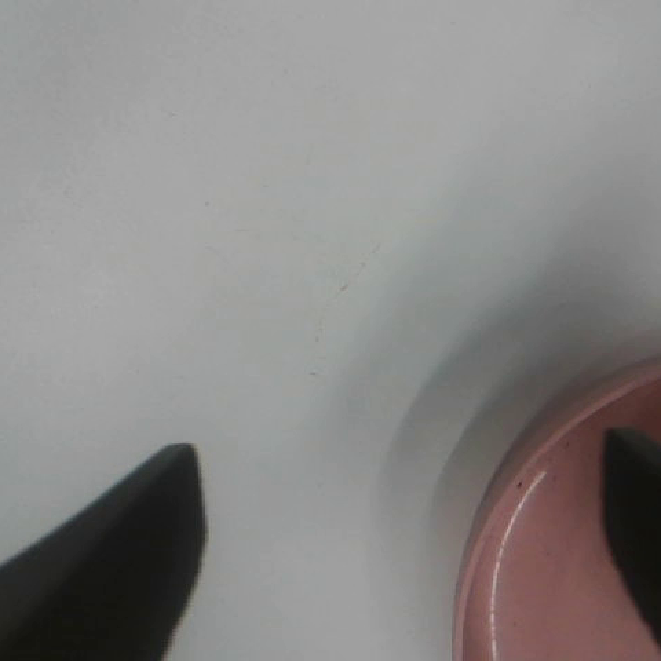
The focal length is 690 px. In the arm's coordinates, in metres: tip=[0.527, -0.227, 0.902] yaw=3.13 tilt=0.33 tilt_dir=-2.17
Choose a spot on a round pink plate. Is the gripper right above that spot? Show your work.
Round pink plate: pixel (540, 592)
Where the gripper would land: (315, 360)
Offset right in the picture: about 0.088 m
Offset up in the picture: about -0.093 m
Picture right, in the arm's axes = (cos(yaw), sin(yaw)) = (cos(3.13), sin(3.13)) = (-1.000, 0.012)
Picture up, in the arm's axes = (-sin(yaw), cos(yaw)) = (-0.012, -1.000)
Move = offset right * picture right + offset up * picture up = 0.088 * (-1.000, 0.012) + (-0.093) * (-0.012, -1.000) = (-0.087, 0.094) m
Target = tip + move = (0.527, -0.227) + (-0.087, 0.094) = (0.440, -0.133) m
Length of the move = sqrt((-0.087)^2 + 0.094^2) = 0.128 m
Lined up (within 0.02 m)? 0.128 >= 0.02, so no
